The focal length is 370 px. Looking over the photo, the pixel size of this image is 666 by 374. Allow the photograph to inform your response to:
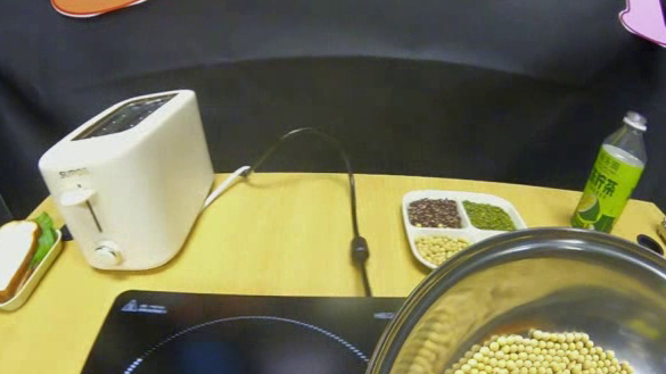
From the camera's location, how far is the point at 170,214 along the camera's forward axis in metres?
0.36

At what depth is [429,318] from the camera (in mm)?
153

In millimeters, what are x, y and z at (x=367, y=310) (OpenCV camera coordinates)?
(25, 100, 245)

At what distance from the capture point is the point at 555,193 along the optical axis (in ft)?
1.62

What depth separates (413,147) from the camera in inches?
23.21

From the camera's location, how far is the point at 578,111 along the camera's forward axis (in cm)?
54.5

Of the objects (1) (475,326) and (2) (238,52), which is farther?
(2) (238,52)

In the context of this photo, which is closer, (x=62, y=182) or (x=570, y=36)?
(x=62, y=182)

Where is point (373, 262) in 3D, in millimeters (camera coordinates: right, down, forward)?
(42, 86, 360)

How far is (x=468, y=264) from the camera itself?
16.8 centimetres

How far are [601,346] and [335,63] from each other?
50.9 centimetres

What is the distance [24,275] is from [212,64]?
16.59 inches

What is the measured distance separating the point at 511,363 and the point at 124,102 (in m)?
0.52

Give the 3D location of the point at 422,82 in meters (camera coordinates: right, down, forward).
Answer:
(0.137, -0.191, 0.538)

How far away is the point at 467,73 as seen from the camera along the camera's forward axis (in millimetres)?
527

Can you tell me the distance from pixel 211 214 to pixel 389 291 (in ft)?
0.84

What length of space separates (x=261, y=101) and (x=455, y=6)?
34.9 cm

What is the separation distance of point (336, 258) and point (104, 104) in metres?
0.49

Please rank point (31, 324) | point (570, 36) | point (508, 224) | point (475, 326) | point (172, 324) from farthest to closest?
point (570, 36) > point (508, 224) > point (31, 324) > point (172, 324) > point (475, 326)

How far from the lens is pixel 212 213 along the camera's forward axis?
0.45m

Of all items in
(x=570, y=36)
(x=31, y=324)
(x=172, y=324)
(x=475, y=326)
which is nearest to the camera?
(x=475, y=326)

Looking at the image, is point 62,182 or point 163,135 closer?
point 62,182

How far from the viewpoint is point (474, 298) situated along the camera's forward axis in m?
0.17
